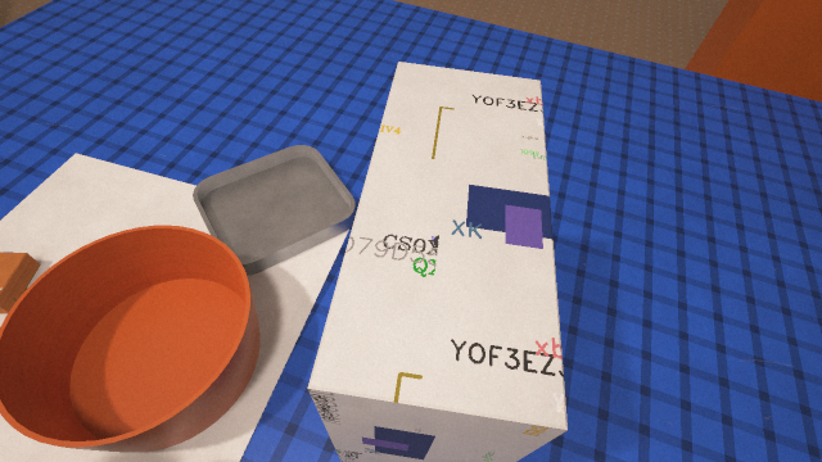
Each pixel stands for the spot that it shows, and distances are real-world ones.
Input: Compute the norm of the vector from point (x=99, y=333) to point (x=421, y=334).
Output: 33.6 cm
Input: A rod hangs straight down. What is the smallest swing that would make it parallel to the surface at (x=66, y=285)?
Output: 6 degrees
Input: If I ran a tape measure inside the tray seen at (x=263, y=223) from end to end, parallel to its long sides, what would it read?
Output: 12.6 cm
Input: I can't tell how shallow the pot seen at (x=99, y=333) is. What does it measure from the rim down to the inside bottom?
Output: 6.5 cm
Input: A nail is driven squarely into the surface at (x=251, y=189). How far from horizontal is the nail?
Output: 90 degrees
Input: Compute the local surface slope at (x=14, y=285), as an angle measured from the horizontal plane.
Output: 89 degrees
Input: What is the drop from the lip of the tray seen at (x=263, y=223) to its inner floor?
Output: 1.5 cm
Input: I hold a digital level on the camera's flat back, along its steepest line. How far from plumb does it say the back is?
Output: 53 degrees
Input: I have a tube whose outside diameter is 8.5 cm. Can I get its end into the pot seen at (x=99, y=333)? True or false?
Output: true
